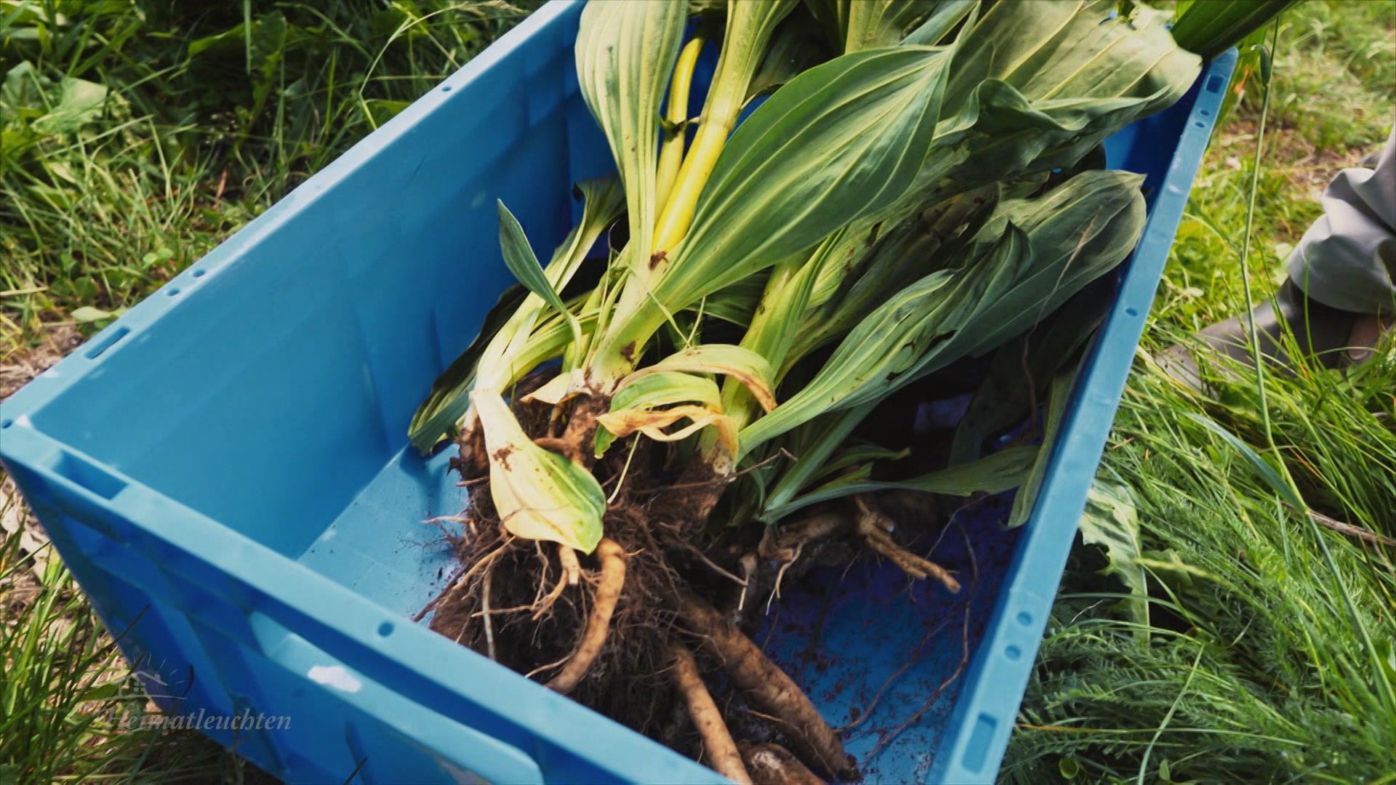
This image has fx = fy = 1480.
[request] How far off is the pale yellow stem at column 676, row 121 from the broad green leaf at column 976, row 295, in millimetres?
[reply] Estimated: 185 millimetres.
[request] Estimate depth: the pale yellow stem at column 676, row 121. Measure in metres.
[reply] Its depth is about 0.730 metres.
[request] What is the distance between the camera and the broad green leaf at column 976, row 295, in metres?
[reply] 0.636 metres from the camera.
